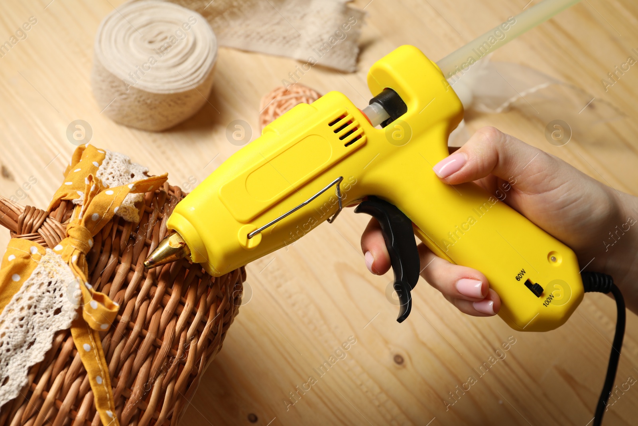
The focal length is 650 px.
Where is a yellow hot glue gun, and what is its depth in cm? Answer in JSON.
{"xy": [382, 189], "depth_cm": 29.6}
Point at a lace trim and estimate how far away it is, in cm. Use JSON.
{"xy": [119, 177], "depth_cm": 27.9}
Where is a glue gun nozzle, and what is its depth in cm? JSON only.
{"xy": [168, 251], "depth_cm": 26.2}
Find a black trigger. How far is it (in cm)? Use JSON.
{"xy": [397, 248], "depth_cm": 30.1}
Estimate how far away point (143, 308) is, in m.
0.262
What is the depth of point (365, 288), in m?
0.388
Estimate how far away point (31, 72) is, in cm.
41.2
